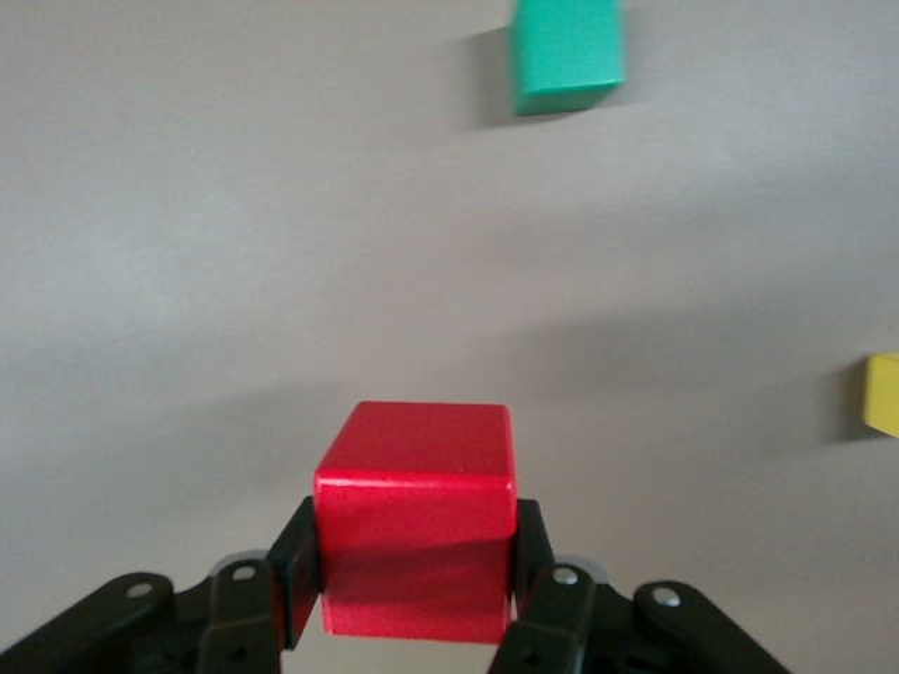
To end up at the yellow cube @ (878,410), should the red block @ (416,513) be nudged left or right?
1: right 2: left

1: right

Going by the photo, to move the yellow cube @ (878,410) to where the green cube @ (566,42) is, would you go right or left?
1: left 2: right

1: left

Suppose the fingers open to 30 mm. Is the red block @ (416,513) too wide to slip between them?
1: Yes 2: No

1: Yes

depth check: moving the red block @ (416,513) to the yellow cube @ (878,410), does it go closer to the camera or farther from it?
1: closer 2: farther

2: farther

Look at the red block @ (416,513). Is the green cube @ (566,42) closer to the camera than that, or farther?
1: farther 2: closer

1: farther

